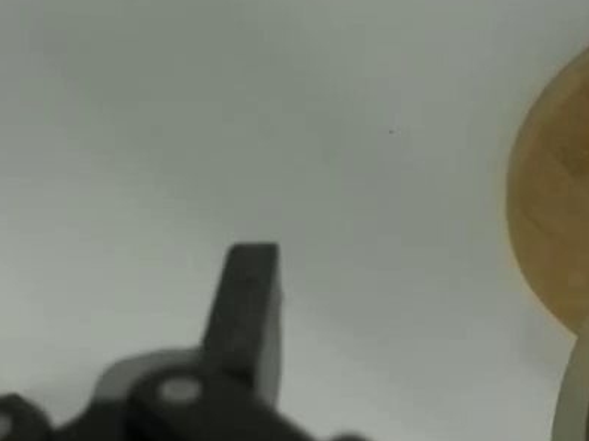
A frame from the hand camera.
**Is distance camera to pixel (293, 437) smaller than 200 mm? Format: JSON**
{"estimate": true}

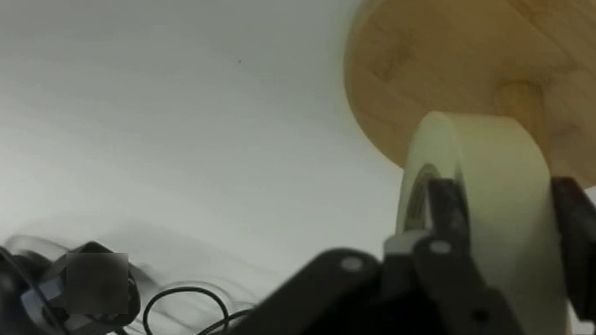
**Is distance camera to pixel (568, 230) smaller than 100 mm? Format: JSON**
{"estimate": false}

